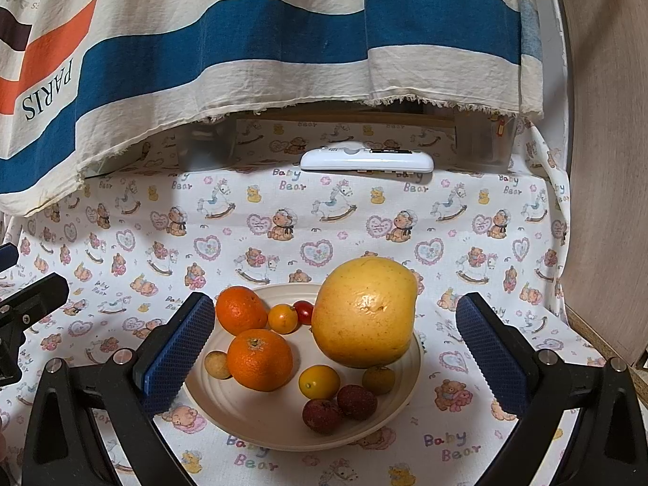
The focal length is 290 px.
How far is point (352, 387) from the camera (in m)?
0.17
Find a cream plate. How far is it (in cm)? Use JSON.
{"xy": [261, 426], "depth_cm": 15.2}
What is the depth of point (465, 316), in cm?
9.3
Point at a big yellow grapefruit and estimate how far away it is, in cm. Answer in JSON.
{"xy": [365, 312], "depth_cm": 18.4}
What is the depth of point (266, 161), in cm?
37.5
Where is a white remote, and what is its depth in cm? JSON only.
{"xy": [367, 161], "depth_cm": 29.3}
